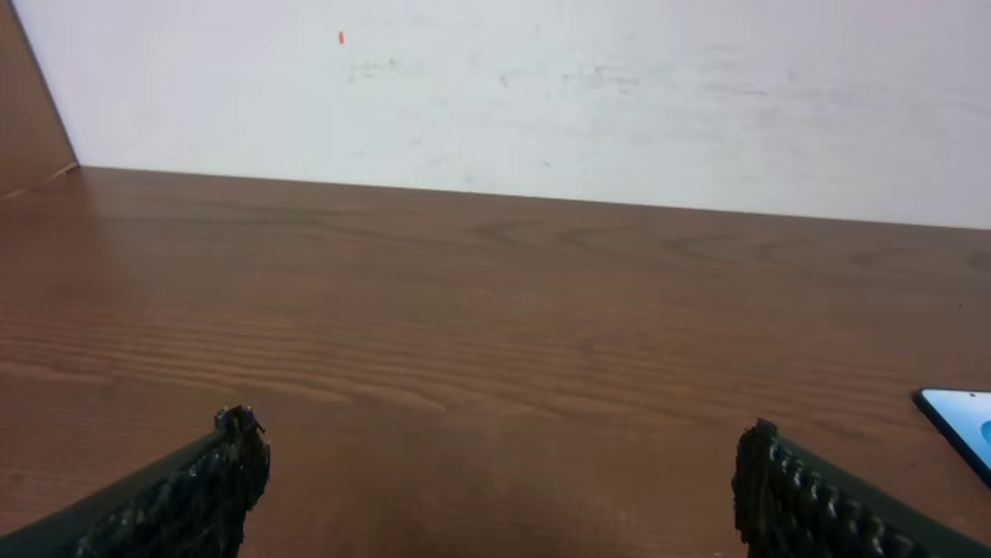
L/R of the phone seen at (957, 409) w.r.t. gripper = right
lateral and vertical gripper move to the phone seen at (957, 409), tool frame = 305 mm to the right / 151 mm down
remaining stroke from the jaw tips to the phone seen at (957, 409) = 189 mm
